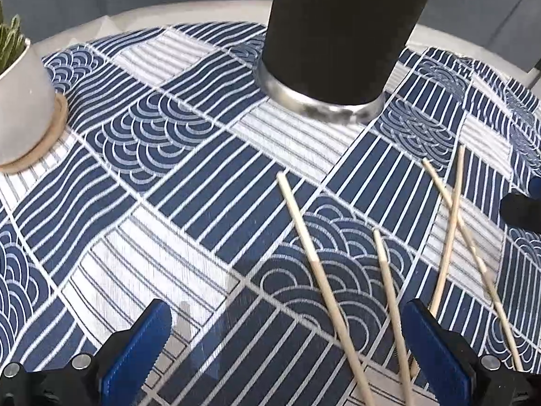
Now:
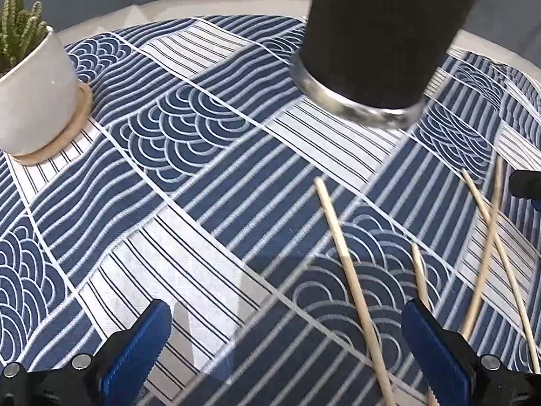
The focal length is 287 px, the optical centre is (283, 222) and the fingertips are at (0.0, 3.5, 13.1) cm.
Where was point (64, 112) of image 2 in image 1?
[42, 122]
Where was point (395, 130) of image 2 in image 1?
[356, 125]
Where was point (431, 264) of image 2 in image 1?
[394, 248]
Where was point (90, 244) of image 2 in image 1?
[70, 244]
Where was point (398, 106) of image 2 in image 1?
[358, 102]
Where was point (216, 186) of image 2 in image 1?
[185, 185]
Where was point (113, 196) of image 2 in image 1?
[90, 199]
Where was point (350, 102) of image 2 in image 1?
[311, 100]
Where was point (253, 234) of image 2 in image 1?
[221, 227]
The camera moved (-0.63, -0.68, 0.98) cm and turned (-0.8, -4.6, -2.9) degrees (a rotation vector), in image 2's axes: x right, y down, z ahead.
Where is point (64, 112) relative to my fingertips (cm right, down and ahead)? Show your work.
In image 1: (42, 122)
Lens distortion: too large to triangulate
Depth: about 13.8 cm
Right of the camera: about -14.5 cm
Down from the camera: about -7.2 cm
Offset = (right, down, depth) - fingertips = (-14.5, -7.2, 13.8) - (0.0, 3.5, 13.1) = (-14.5, -10.7, 0.7) cm
Would closing now pinch that exact spot? no
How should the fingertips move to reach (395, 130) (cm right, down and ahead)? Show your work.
In image 1: (356, 125)
Lens distortion: too large to triangulate
Depth: about 19.2 cm
Right of the camera: about 8.2 cm
Down from the camera: about -6.7 cm
Offset = (right, down, depth) - fingertips = (8.2, -6.7, 19.2) - (0.0, 3.5, 13.1) = (8.2, -10.2, 6.1) cm
Would closing now pinch that exact spot? no
